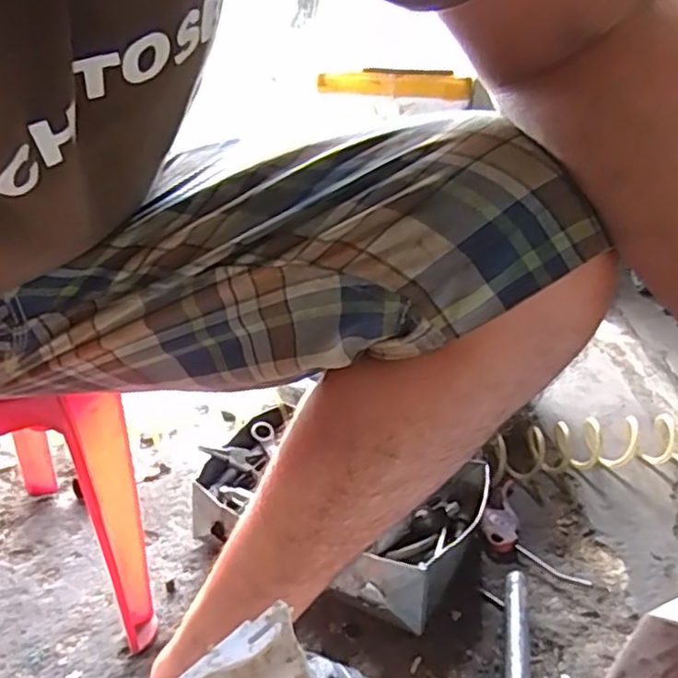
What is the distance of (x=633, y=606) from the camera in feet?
2.47

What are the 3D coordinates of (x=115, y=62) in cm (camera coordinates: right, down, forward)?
(-8.5, -10.5, 25.6)

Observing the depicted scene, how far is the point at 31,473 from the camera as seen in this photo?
848 millimetres

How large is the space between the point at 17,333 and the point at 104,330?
1.87 inches

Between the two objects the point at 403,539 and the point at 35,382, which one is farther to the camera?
the point at 403,539

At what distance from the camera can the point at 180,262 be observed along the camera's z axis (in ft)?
1.30

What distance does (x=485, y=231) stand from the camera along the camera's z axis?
0.33 meters

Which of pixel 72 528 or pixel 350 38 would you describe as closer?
pixel 72 528

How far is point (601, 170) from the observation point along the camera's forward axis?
0.31 metres

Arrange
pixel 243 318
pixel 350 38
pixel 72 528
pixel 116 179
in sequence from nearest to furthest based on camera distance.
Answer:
pixel 116 179, pixel 243 318, pixel 72 528, pixel 350 38

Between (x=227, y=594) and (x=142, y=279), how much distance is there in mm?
252

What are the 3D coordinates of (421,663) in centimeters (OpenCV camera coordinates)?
(8.3, 32.9, 68.1)

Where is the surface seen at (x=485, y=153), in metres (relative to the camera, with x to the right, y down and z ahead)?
(0.074, -0.093, 0.338)

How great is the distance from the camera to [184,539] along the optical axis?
821 mm

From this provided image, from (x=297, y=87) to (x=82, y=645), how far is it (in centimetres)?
155.8

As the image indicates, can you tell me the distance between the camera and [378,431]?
15.52 inches

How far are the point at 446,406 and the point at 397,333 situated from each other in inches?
1.95

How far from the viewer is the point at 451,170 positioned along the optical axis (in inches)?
13.38

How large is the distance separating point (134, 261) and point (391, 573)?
0.44 meters

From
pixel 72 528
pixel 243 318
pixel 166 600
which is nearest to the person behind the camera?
pixel 243 318

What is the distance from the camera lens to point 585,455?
3.215 ft

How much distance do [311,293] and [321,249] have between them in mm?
25

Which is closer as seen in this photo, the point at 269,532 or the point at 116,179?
the point at 116,179
